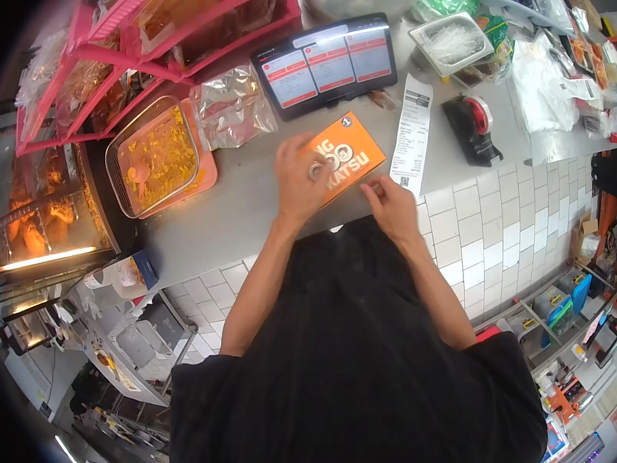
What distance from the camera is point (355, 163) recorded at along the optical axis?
41.2cm

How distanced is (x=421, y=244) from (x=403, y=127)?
241mm

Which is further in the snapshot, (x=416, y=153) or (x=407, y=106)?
(x=416, y=153)

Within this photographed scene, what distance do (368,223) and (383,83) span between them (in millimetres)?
308

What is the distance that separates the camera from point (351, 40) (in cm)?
31.3

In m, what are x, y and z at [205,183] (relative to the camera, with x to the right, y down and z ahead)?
(-0.239, -0.108, 0.502)

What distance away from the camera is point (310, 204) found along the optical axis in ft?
1.264

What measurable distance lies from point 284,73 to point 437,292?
0.467m

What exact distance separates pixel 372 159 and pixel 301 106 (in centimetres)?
17.8

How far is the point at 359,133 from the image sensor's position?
39.2 cm

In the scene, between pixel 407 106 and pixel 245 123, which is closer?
pixel 407 106

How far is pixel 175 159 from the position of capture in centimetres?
48.1

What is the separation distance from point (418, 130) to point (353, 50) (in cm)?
21.6

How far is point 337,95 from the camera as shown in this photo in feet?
1.354

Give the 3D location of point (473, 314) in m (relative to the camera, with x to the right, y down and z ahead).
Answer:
(1.268, 0.666, 1.448)

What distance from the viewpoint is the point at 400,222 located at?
366mm

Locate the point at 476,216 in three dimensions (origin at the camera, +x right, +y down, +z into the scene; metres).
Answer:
(1.170, -0.101, 1.364)

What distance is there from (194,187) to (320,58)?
1.256 feet

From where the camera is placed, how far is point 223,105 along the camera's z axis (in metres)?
0.436

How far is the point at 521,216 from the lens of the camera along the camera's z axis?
4.199 ft
